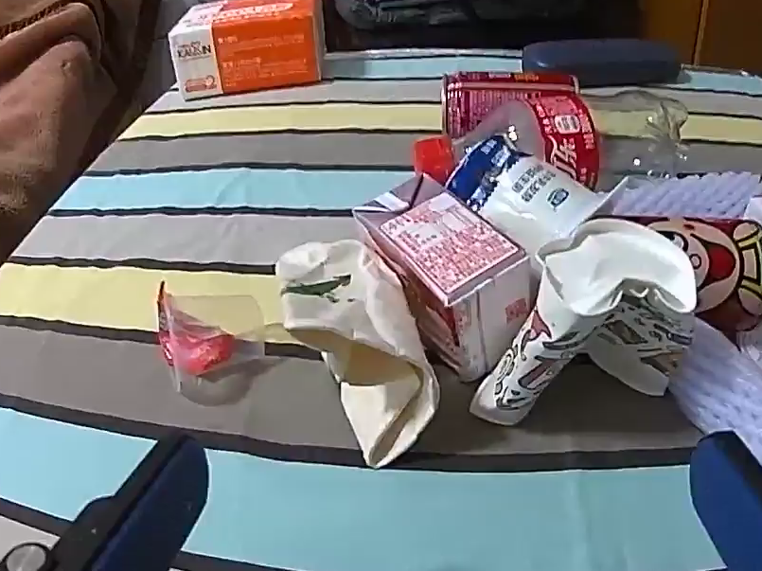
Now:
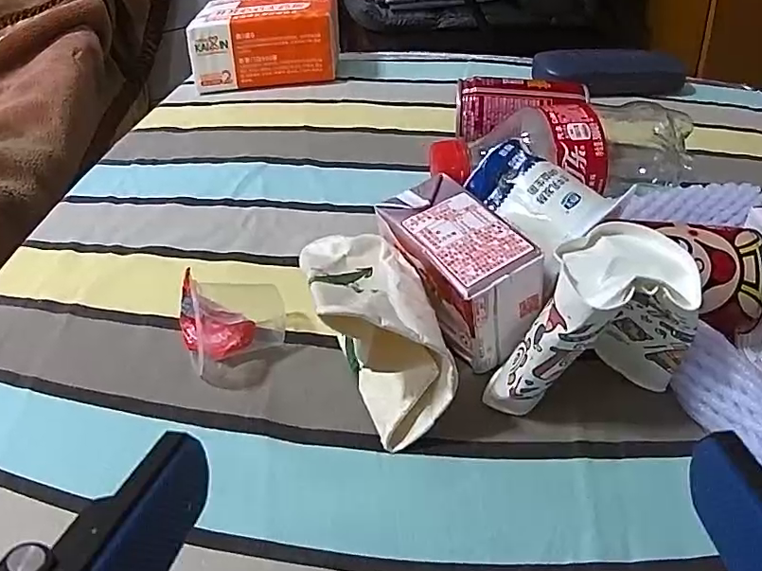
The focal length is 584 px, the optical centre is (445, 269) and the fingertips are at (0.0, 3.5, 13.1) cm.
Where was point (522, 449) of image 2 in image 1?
[511, 461]
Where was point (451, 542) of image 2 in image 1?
[436, 561]
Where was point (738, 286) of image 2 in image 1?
[738, 282]
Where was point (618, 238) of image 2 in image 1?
[606, 236]
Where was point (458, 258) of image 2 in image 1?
[438, 263]
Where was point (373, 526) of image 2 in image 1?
[355, 547]
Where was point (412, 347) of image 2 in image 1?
[389, 359]
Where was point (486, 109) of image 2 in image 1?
[471, 104]
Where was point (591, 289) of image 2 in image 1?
[576, 293]
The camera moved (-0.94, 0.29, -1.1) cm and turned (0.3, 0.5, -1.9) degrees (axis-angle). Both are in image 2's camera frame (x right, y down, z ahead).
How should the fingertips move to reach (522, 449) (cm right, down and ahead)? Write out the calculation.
Same point in image 1: (511, 461)
Lens distortion: small
With the camera's turn undone = (511, 461) rotated by (-0.3, -0.5, 1.9) degrees = (499, 466)
Disparity in x = 499 - 522 = -23 px
Pixels from centre = 499 - 445 = 54 px
Depth = (focal length * move right - pixels from centre * move ahead) / disparity = (584 * (-0.94) - 54 * (-1.1)) / (-23) = (-548.96 - (-59.4)) / (-23) = -489.56 / (-23) = 21.3 cm
Right of the camera ≈ 2.9 cm
Down from the camera ≈ 6.8 cm
From the fingertips = (right, down, depth) - fingertips = (2.9, 6.8, 21.3) - (0.0, 3.5, 13.1) = (2.9, 3.3, 8.2) cm
Between the fingers? no
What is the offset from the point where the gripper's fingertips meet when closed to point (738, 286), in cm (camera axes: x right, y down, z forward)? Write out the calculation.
Same point in image 1: (738, 282)
Lens distortion: too large to triangulate
Depth ≈ 22.6 cm
Right of the camera ≈ 12.5 cm
Down from the camera ≈ 0.7 cm
From the fingertips = (right, down, depth) - fingertips = (12.5, 0.7, 22.6) - (0.0, 3.5, 13.1) = (12.5, -2.8, 9.5) cm
Between the fingers? no
